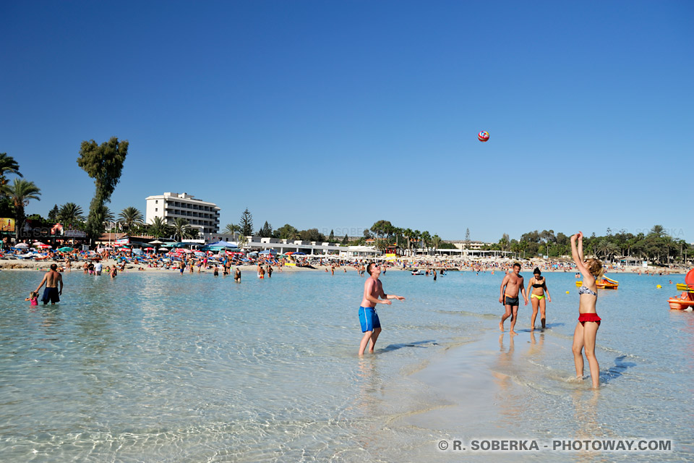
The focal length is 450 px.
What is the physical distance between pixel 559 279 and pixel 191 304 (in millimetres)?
61325

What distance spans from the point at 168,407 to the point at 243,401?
88cm

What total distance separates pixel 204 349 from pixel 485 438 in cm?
601

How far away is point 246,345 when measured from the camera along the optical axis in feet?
30.8

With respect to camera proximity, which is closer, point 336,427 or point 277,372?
point 336,427

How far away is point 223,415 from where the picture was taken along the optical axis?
16.9 ft

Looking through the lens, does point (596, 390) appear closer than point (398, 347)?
Yes

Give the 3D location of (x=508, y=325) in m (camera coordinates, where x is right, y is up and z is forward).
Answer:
(4.77, -2.78, 13.21)

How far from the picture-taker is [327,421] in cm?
500

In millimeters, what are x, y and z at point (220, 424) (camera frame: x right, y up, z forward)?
(-1379, -2093, 4863)

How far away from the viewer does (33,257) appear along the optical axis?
4281 centimetres

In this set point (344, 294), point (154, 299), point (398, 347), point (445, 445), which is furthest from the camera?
point (344, 294)

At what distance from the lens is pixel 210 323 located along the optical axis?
40.5ft

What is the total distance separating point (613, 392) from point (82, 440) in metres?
6.52

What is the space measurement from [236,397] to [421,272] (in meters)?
62.3

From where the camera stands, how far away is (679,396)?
6066 millimetres

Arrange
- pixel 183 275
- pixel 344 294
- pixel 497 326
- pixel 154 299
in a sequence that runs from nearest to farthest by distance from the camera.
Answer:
pixel 497 326 → pixel 154 299 → pixel 344 294 → pixel 183 275

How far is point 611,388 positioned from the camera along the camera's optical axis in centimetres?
636

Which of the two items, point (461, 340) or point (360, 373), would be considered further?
point (461, 340)

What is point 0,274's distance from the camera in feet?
104

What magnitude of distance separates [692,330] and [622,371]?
7623 millimetres

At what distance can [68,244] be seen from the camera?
55.8 metres

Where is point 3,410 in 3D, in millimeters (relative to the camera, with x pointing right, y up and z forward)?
(-3922, -2046, 5117)
